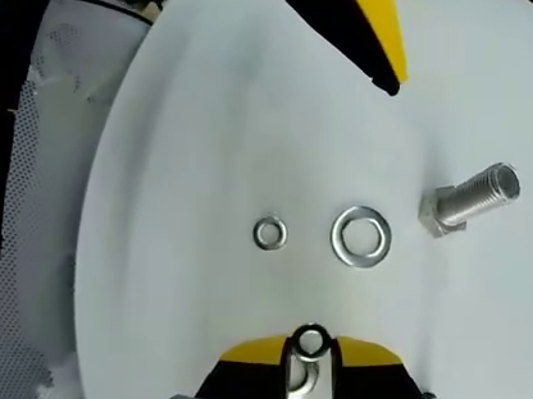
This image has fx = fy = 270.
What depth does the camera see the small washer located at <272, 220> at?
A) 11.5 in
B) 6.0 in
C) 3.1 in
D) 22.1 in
B
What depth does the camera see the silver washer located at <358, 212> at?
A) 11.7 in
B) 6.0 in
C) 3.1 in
B
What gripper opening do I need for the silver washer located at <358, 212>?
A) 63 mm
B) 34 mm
B
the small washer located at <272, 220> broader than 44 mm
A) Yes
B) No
B
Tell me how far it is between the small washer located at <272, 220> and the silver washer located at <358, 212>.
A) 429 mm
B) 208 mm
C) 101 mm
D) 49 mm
D
